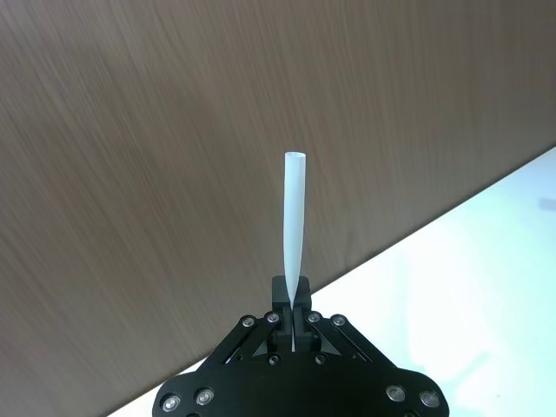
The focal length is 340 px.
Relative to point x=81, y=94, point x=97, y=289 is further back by 5.0 cm.
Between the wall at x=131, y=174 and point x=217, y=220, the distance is 10.2 cm.
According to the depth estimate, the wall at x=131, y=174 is 32.9 cm from the camera.
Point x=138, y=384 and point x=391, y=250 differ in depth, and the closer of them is point x=138, y=384.
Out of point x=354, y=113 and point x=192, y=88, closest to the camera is point x=192, y=88.
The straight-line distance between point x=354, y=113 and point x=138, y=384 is 41.2 cm.
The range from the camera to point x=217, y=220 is 38.1 cm.
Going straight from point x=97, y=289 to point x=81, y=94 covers 18.9 cm.
